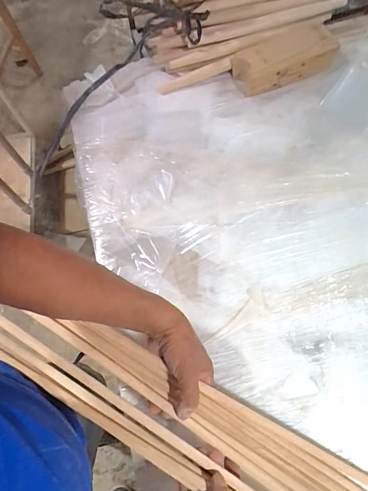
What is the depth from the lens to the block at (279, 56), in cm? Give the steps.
Opposite edges: (233, 77), (336, 39)
Real size across the line of sight ≈ 23.4 cm
Apparent size = sqrt((336 - 233)^2 + (77 - 39)^2) = 110 px
Focal length ≈ 330 px
Distance from the camera = focal length * real size / apparent size = 330 * 23.4 / 110 = 70.2 cm
